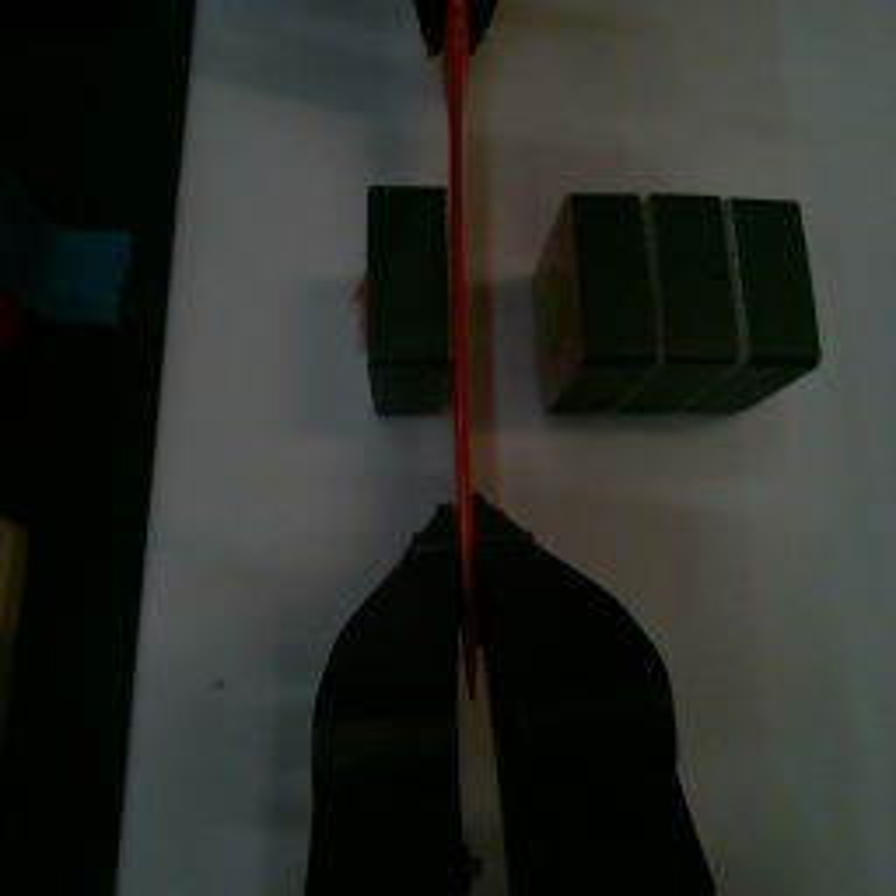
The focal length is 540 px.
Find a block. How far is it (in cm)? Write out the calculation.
Location: (407, 351)
Edges: (369, 301), (446, 301)
Size in pixels = 446 - 369 = 77 px
Actual size ~ 1.7 cm
Distance = focal length * actual size / size in pixels = 540 * 1.7 / 77 = 11.9 cm
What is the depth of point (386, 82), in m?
0.171
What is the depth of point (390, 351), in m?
0.119
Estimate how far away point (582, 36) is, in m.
0.181
